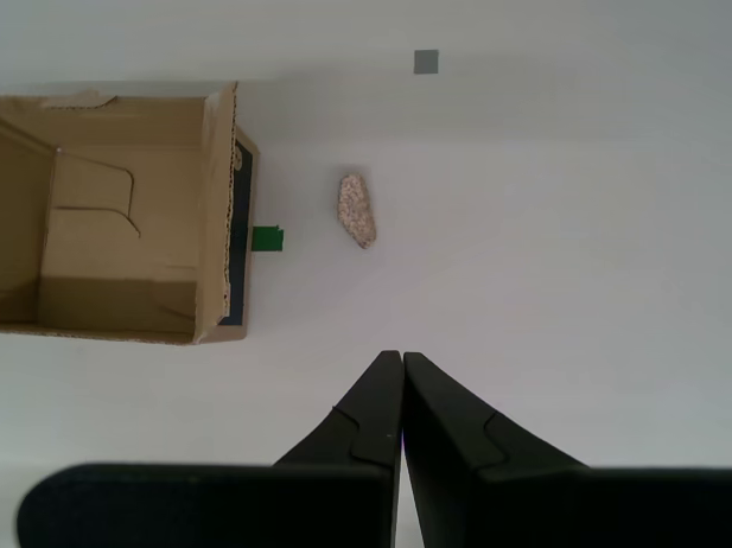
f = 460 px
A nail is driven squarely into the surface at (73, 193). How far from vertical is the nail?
2 deg.

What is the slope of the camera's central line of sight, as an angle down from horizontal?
82 deg.

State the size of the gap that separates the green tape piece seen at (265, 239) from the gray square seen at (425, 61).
202 mm.

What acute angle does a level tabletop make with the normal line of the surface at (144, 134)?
3 deg.

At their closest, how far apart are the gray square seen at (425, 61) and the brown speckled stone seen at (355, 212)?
120 mm.

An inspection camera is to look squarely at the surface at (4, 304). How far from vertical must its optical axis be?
86 deg.

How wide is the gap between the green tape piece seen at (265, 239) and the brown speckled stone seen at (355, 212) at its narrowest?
63 mm.

